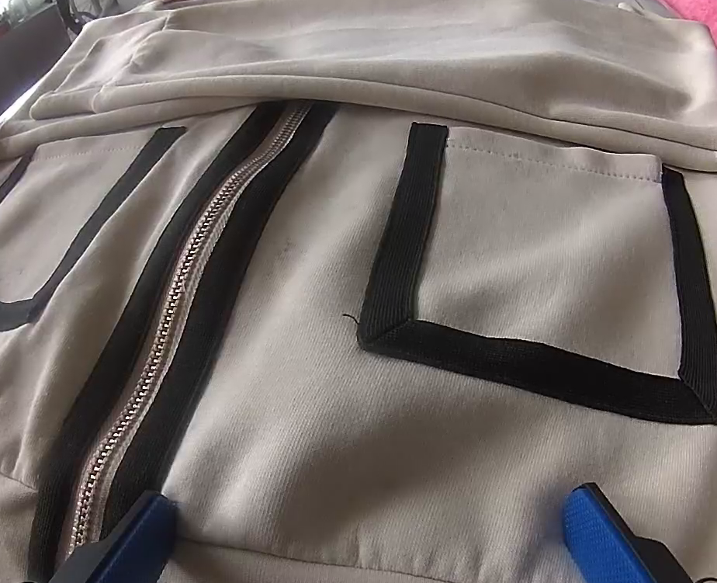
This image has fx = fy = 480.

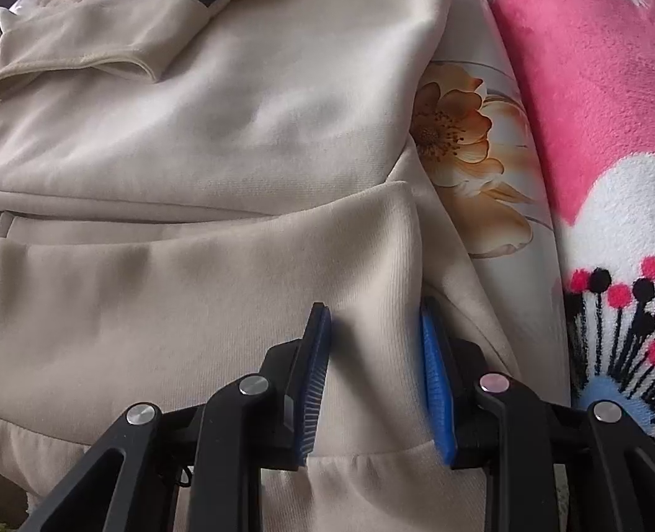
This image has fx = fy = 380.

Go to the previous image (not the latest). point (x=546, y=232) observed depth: 156 mm
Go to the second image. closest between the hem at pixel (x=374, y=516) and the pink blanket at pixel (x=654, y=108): the hem
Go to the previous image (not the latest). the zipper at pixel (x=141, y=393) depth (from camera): 128 mm
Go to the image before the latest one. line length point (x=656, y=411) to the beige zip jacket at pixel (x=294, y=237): 127 mm
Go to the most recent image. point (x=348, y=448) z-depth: 107 mm
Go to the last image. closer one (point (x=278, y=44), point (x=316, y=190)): point (x=316, y=190)
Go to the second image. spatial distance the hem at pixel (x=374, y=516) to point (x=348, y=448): 24 mm
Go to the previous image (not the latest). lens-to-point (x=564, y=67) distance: 197 mm
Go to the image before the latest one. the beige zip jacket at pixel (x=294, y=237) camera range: 163 mm
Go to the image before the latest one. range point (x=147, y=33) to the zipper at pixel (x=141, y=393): 285 mm
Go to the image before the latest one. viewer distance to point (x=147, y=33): 286 mm
